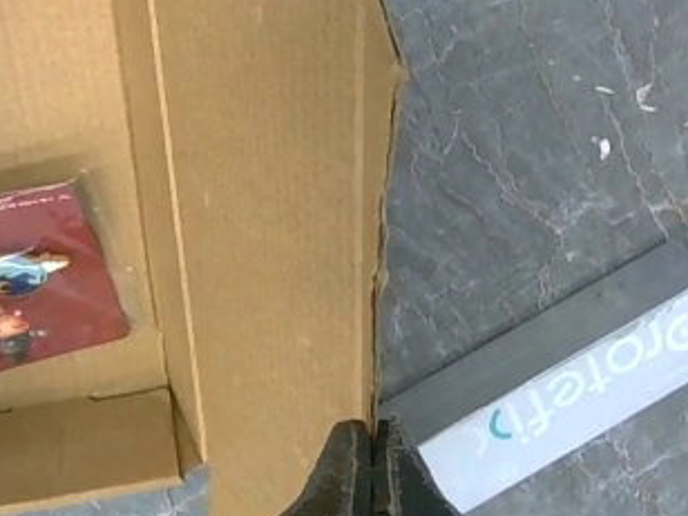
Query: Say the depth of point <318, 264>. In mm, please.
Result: 162
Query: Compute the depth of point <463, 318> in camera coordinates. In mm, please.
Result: 360
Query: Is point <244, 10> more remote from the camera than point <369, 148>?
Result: yes
